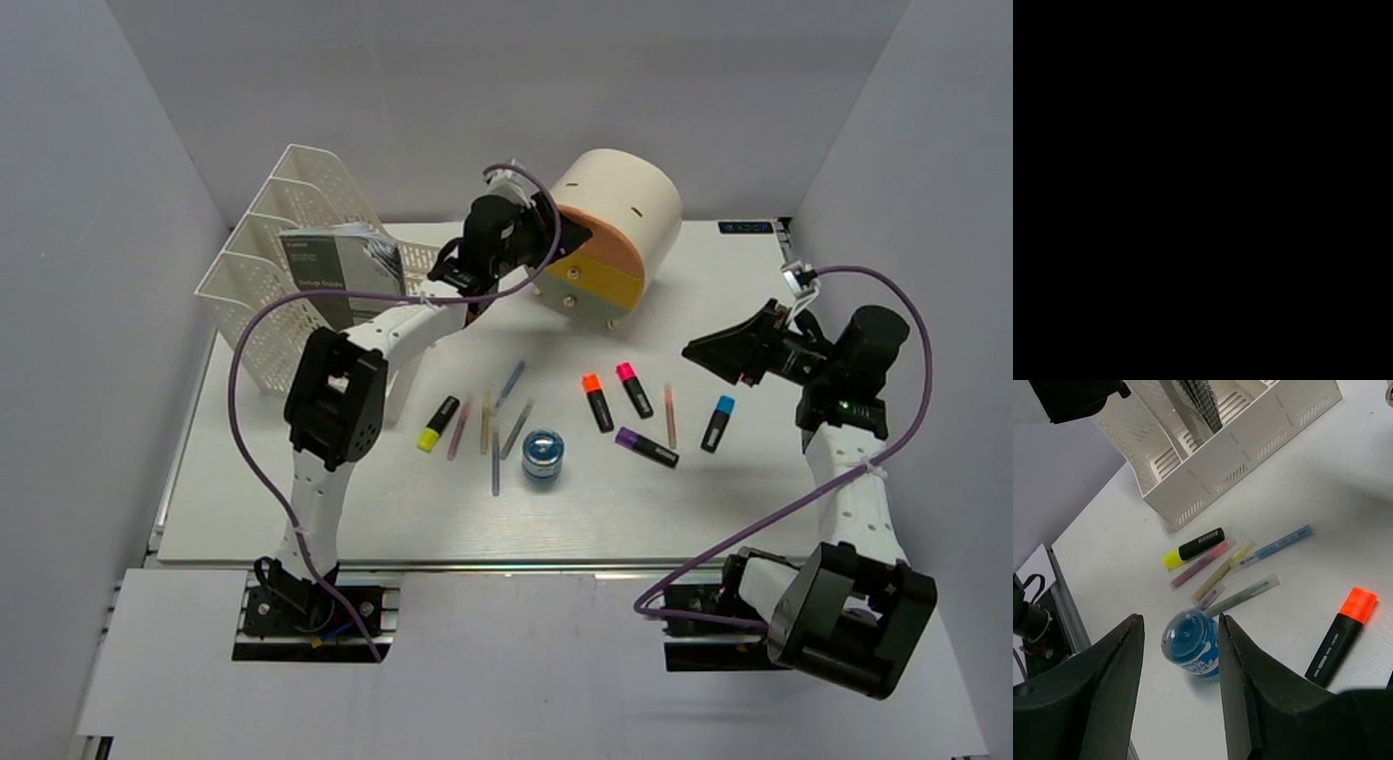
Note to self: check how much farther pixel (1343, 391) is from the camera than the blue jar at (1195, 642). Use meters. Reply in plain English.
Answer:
It's 0.179 metres deeper.
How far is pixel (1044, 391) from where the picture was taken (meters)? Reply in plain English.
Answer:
It's 0.331 metres away.
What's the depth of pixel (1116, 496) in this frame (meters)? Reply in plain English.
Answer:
It's roughly 0.840 metres from the lens.
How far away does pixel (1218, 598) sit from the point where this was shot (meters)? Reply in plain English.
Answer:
It's about 0.502 metres away.
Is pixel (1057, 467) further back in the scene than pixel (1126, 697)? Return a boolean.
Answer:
true
